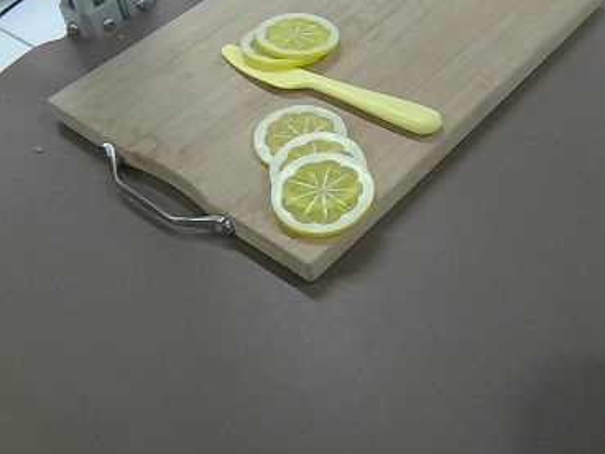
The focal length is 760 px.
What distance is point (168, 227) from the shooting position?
46.2 centimetres

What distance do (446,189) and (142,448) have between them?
22.4cm

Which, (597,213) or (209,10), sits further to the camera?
(209,10)

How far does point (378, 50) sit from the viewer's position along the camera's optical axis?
525mm

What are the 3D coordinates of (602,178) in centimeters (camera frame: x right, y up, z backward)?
(17.9, 2.9, -44.6)

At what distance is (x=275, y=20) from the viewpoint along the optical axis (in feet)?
1.791

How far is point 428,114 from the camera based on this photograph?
464mm

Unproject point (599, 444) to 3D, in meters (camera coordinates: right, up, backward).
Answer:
(0.136, -0.100, -0.338)

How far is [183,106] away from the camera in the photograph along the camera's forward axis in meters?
0.508

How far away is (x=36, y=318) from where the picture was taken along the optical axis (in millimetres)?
429

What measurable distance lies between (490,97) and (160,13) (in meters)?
0.269

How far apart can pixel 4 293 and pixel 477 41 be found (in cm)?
33.9

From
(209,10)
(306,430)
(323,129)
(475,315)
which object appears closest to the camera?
(306,430)

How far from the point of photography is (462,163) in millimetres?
468

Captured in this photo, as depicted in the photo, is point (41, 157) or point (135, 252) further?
point (41, 157)

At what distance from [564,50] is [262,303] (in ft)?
0.945

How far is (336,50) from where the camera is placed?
0.531 m

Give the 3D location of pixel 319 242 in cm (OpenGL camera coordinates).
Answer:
(1.0, -0.9, -41.7)

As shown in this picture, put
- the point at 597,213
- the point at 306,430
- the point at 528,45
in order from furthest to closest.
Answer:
the point at 528,45
the point at 597,213
the point at 306,430

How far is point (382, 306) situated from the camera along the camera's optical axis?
405 millimetres

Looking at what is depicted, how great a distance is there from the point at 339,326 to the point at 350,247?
5.4 cm

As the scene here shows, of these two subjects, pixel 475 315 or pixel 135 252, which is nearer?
pixel 475 315
